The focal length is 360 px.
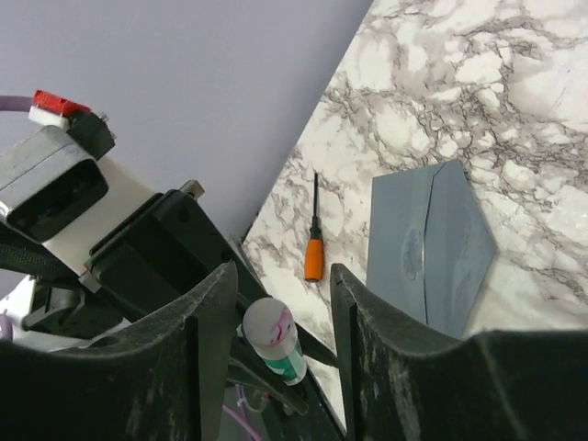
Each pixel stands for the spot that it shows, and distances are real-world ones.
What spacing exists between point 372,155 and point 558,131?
23.1cm

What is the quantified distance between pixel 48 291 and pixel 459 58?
1.656 feet

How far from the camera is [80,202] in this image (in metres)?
0.17

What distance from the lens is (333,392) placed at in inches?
19.30

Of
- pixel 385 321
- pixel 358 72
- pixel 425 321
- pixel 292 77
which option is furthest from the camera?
pixel 292 77

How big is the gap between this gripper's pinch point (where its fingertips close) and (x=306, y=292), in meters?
0.44

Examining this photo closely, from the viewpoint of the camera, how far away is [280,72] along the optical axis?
0.65m

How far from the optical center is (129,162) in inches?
24.22

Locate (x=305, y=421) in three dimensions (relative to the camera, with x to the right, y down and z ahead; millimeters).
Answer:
(12, 283, 511)

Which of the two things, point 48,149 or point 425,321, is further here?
point 425,321

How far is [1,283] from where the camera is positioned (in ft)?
1.96

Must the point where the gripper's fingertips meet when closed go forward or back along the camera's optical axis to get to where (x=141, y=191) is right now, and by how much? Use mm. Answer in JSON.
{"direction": "forward", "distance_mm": 46}

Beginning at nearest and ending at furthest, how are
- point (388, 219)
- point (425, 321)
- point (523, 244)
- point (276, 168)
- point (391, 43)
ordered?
point (523, 244)
point (425, 321)
point (388, 219)
point (391, 43)
point (276, 168)

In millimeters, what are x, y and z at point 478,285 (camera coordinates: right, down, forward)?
(188, 64, 371)

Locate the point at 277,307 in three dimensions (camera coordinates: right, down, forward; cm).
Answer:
(-0.8, 3.3, 14.3)

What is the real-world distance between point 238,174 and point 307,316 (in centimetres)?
32.0

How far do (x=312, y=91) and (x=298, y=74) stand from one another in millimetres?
45

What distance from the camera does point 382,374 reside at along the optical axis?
53 mm

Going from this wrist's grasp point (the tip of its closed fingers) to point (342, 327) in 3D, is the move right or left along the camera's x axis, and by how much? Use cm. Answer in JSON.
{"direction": "right", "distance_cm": 1.8}

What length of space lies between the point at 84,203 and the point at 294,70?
56.2 centimetres

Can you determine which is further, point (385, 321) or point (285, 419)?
point (285, 419)

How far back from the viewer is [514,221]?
0.36 meters

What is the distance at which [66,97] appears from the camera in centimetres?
52.5

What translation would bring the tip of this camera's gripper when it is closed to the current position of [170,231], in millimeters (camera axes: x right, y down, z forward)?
(-59, -15, 34)

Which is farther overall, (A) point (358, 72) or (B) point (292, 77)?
(B) point (292, 77)

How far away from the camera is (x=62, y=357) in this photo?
1.58 inches

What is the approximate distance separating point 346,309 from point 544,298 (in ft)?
1.04
